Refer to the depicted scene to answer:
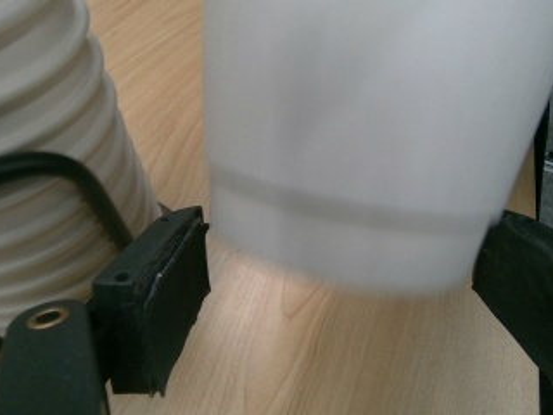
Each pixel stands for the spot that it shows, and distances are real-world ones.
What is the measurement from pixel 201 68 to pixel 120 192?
0.23 m

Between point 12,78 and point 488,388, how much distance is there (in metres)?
0.22

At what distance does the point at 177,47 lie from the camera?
0.35 m

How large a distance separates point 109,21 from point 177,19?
0.210 ft

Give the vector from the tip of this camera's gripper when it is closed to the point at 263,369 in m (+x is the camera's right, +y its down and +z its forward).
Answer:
(-0.023, 0.071, 0.071)

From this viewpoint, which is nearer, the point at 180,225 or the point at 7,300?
the point at 180,225

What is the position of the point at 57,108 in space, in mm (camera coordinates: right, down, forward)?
(-57, -26, 101)

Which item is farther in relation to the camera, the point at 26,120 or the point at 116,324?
the point at 26,120

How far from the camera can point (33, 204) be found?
10.8 centimetres

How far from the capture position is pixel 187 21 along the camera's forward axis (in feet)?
1.26

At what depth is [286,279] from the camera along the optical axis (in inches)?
8.34

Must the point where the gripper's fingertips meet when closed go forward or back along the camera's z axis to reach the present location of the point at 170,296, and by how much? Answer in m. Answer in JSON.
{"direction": "back", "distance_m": 0.036}

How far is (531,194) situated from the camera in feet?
0.82

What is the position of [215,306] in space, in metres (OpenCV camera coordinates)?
(-0.032, 0.053, 0.202)

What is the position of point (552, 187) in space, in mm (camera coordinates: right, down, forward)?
(753, -54, 970)

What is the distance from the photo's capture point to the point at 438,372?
0.595 feet

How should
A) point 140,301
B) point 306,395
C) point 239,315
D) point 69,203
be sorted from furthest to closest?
point 239,315 > point 306,395 > point 69,203 > point 140,301

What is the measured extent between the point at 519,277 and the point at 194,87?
0.29 m

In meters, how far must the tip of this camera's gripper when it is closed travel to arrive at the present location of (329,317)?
0.10

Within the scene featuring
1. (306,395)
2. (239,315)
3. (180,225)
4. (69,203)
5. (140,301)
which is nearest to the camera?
(140,301)

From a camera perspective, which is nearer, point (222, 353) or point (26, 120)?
point (26, 120)

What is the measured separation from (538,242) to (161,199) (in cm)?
21.5

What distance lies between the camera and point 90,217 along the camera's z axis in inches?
4.90

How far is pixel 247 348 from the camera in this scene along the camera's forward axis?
189 mm

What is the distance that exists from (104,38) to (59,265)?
303 millimetres

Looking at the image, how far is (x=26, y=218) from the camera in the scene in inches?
4.31

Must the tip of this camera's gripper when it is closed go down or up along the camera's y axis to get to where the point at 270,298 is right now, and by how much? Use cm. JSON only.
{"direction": "down", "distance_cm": 4.2}
